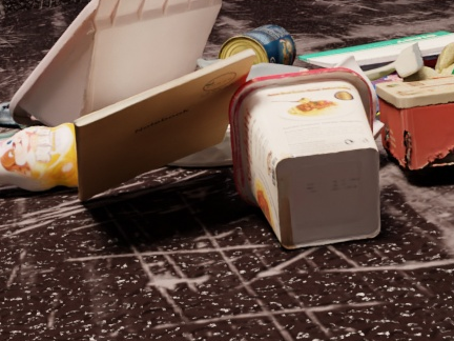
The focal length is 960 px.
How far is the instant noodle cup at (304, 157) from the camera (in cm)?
74.4
